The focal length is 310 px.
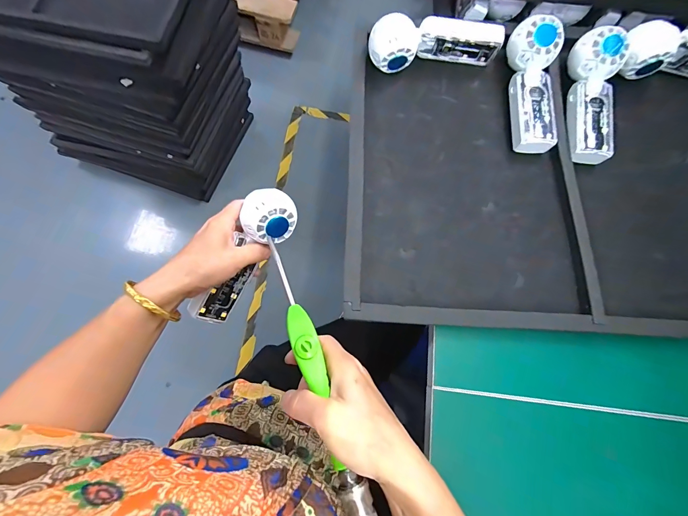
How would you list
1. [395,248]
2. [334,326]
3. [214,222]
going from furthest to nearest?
[334,326], [395,248], [214,222]

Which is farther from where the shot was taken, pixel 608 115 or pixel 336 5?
pixel 336 5

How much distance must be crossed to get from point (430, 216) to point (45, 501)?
37.5 cm

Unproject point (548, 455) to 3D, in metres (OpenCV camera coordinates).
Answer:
(0.280, 0.270, 0.426)

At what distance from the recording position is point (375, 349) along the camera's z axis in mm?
594

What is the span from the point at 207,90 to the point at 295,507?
1091 mm

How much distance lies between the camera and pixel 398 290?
14.06 inches

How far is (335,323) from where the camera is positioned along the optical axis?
23.85 inches

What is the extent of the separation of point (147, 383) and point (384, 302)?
109.6cm

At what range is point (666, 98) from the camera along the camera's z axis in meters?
0.452

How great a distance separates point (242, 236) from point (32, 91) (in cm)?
105.5

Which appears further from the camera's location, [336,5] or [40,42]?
[336,5]

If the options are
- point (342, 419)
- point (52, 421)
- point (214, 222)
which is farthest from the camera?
point (214, 222)

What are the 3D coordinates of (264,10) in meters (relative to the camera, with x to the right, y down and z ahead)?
(-0.341, -1.068, 1.346)

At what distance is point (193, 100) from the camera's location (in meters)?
0.887

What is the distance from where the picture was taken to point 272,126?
1.321m

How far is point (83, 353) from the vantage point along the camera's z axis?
0.262 m

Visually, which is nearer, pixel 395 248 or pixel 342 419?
pixel 342 419

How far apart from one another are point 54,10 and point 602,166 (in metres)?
1.049

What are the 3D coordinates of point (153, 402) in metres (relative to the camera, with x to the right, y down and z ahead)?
(-0.648, 0.490, 1.060)

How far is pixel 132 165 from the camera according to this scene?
1111 millimetres

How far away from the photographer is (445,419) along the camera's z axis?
516mm

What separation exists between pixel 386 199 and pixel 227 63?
0.959 m
